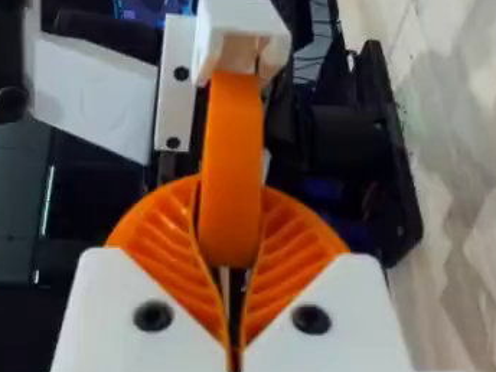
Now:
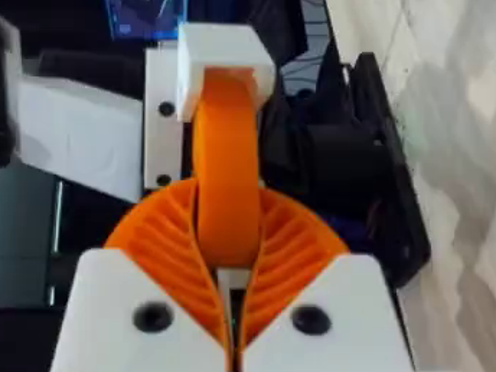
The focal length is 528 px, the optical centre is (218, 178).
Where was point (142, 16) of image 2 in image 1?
[146, 4]
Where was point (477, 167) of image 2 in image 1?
[474, 151]
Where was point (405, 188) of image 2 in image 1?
[403, 170]
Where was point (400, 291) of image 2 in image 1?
[390, 270]
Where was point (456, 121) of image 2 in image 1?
[456, 108]
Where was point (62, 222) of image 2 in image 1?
[51, 208]
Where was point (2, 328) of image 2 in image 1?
out of view
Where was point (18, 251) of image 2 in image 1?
[6, 230]
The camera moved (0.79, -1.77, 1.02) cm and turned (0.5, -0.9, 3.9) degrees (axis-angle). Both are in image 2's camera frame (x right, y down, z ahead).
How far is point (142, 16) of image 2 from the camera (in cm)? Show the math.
Same point in image 1: (146, 4)
Lens distortion: small
With the camera's turn undone = (146, 4) rotated by (-0.5, 0.9, -3.9) degrees = (143, 14)
Disparity in y = 14 - 16 = -2 px, too small to triangulate
Depth by eye ~ 220.9 cm
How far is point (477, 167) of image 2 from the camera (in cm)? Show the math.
Same point in image 1: (474, 151)
Lens distortion: small
With the camera's turn undone = (474, 151) rotated by (-0.5, 0.9, -3.9) degrees = (482, 138)
Disparity in y = 138 - 167 = -29 px
Pixels from centre = 138 - 178 = -40 px
Depth = (focal length * move down - pixels from centre * move ahead) / disparity = (528 * (-1.77) - (-40) * 1.02) / (-29) = (-934.56 - (-40.8)) / (-29) = -893.76 / (-29) = 30.8 cm
